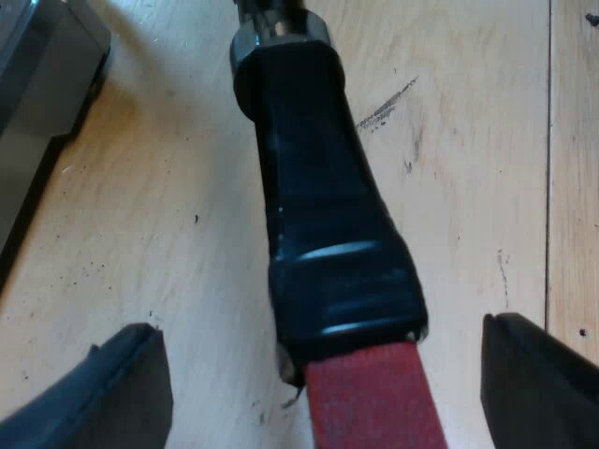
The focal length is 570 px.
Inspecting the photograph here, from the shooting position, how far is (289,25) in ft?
0.411

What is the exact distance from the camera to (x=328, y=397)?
3.43 inches

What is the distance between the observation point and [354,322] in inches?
3.52

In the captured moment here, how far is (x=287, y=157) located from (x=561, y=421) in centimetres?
6.4

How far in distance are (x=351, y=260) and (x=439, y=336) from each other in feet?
0.578

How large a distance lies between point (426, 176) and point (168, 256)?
5.38 inches

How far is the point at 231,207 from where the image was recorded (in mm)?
287

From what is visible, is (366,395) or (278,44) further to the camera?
(278,44)

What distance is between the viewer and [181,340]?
0.257 meters

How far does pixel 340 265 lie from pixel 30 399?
20.8 cm

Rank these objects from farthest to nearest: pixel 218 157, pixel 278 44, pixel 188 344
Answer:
pixel 218 157, pixel 188 344, pixel 278 44

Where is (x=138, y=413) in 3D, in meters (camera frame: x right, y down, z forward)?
(-0.031, 0.032, 0.105)

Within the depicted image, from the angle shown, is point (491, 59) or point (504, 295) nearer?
point (504, 295)

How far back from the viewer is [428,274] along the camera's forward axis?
0.270m

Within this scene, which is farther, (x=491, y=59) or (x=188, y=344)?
(x=491, y=59)

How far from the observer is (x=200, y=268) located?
0.892 ft

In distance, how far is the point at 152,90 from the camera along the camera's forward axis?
0.319 m

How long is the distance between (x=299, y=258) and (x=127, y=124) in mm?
243

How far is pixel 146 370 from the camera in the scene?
0.108 metres

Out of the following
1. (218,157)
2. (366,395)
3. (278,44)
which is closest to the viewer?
(366,395)

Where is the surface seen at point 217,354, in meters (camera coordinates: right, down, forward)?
(-0.040, 0.052, 0.254)

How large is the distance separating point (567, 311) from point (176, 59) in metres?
0.247

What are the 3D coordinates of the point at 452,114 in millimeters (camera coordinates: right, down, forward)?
(79, -68, 311)
